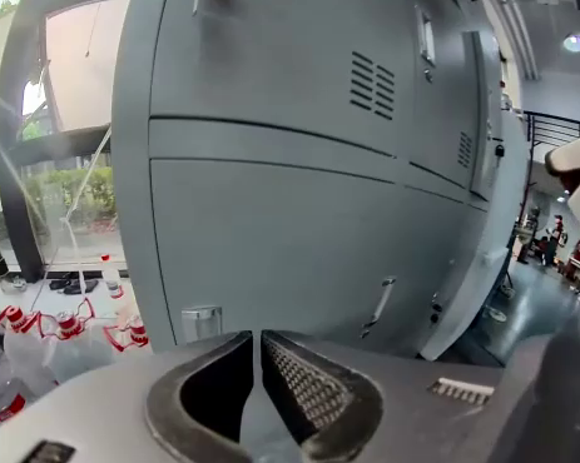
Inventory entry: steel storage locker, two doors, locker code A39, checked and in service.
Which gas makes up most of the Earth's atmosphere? Nitrogen
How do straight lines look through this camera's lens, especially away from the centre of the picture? They look bent and curved, as with a wide-angle or fisheye lens.
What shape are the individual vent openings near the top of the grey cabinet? They are narrow, elongated horizontal slots.
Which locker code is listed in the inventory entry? The locker code listed is A39.
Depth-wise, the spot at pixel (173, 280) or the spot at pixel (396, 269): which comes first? spot at pixel (173, 280)
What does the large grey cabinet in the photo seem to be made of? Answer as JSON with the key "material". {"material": "metal"}
